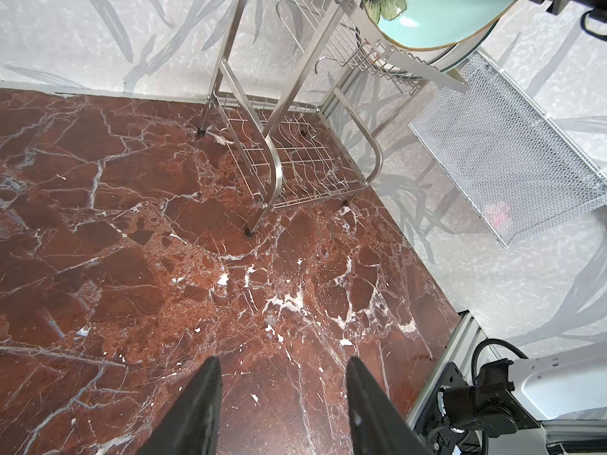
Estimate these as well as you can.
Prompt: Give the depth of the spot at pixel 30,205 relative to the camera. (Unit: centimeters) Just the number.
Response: 29.6

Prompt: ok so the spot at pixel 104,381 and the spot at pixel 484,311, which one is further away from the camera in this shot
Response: spot at pixel 484,311

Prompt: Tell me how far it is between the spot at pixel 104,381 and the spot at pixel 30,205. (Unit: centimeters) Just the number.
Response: 22.3

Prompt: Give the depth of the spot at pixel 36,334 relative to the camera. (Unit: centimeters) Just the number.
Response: 24.8

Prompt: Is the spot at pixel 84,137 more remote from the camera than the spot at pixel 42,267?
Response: yes

